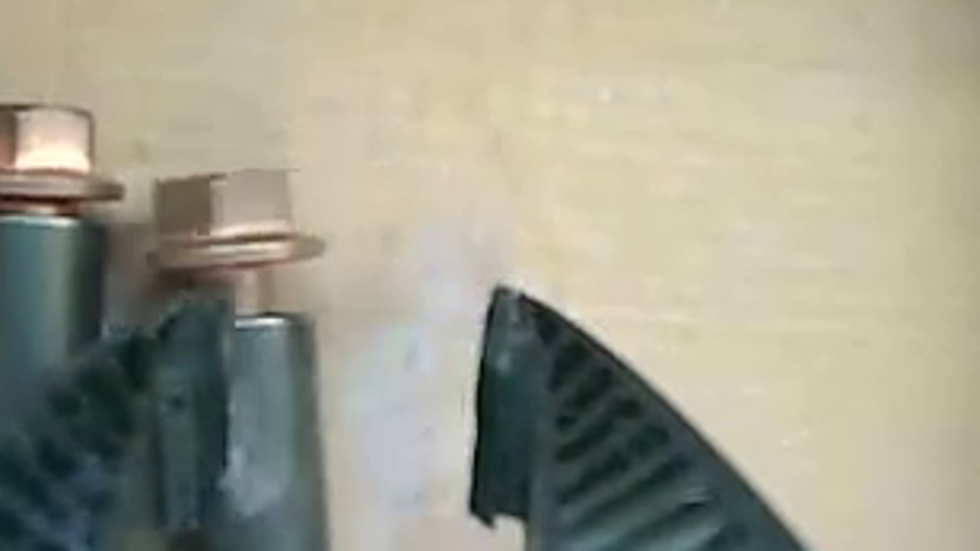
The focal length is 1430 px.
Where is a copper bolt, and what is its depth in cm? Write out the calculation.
Pixel: (17, 151)
Edge pixels: (27, 207), (32, 105)
Size in pixels = √((32 − 27)² + (207 − 105)²) = 102 px
True size ≈ 1.1 cm
Distance from the camera = focal length × true size / size in pixels = 1430 × 1.1 / 102 = 15.4 cm
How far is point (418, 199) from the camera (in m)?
0.17
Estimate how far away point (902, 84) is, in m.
0.18
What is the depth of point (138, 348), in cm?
11.8
